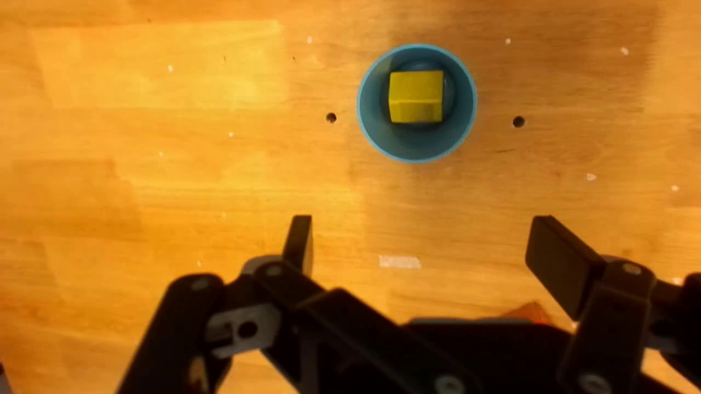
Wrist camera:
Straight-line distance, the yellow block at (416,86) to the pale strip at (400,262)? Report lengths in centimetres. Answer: Roughly 18.2 cm
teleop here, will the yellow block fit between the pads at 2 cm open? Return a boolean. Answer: False
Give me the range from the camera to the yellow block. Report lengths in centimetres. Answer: Roughly 32.1 cm
